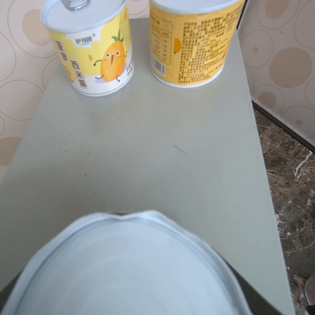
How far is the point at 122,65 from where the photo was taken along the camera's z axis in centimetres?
16.6

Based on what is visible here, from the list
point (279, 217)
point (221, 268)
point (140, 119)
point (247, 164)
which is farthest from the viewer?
point (279, 217)

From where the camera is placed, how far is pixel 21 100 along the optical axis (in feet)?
1.223

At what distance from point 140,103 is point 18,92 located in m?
0.365

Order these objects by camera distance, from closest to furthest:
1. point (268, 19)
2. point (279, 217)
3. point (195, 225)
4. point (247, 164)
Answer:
point (195, 225), point (247, 164), point (279, 217), point (268, 19)

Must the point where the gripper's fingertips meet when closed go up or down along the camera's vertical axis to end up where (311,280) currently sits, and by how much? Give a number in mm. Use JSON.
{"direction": "down", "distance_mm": 184}

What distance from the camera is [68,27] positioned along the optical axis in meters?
0.127

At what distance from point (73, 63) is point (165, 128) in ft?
0.325

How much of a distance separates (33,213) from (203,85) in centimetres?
18.3

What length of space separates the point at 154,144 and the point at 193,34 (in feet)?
0.267

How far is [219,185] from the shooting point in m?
0.136

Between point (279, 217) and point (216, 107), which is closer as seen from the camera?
point (216, 107)

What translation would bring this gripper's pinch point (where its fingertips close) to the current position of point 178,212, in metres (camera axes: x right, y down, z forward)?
(0.031, -0.015, 0.034)

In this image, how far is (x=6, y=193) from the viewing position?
12.8 centimetres

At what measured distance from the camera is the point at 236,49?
0.203m

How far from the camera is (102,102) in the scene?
173 millimetres

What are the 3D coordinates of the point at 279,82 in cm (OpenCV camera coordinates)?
(36.3, -21.4, 61.2)

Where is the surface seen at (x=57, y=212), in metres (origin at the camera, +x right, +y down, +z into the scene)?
(-0.077, 0.040, 0.123)

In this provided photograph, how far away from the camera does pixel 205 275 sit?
90 millimetres

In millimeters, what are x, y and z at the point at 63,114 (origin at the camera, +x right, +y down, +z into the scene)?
(-96, -41, 166)

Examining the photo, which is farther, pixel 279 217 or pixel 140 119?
pixel 279 217

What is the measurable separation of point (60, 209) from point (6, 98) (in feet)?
1.264

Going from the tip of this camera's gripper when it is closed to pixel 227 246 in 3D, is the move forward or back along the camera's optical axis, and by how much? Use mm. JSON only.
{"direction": "forward", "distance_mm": 25}

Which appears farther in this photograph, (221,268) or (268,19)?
(268,19)

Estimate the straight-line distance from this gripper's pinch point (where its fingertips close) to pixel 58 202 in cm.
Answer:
7.1

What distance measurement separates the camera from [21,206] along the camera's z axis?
0.124 metres

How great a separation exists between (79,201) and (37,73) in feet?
1.230
